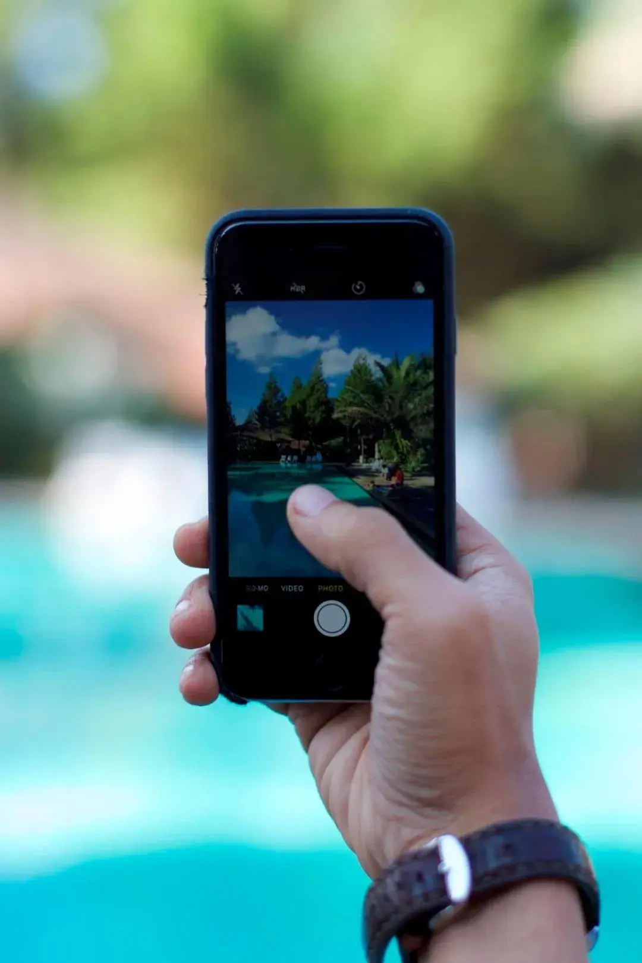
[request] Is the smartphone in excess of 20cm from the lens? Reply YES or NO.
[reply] YES
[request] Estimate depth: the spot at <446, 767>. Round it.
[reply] Measured from the camera, the spot at <446, 767> is 35cm away.
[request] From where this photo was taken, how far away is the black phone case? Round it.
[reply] The camera is separated from the black phone case by 39cm.
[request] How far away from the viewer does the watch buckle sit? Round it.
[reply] The depth of the watch buckle is 33cm.
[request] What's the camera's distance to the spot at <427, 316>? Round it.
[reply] In camera coordinates, the spot at <427, 316> has a depth of 39cm.
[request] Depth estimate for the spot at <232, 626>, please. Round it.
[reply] The z-distance from the camera to the spot at <232, 626> is 40cm.
